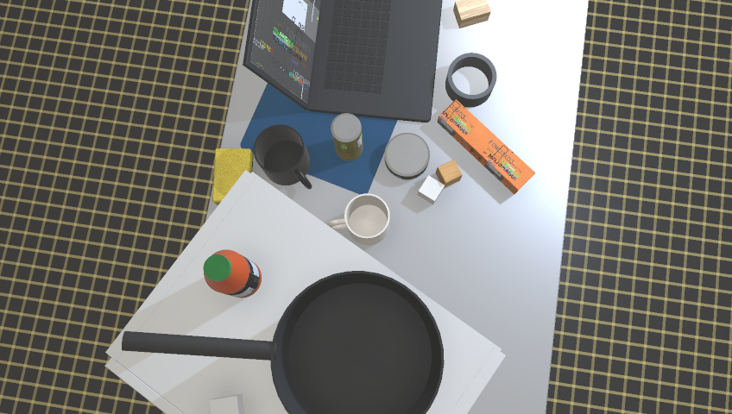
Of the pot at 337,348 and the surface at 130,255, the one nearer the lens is the pot at 337,348.
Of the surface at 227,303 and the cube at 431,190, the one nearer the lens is the surface at 227,303.
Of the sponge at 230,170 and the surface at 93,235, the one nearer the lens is the sponge at 230,170.
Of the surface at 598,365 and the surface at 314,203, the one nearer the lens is the surface at 314,203.
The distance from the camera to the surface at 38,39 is 7.8 feet.
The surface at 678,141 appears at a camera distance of 7.4 feet.
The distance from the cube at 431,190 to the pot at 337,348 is 1.5 feet.
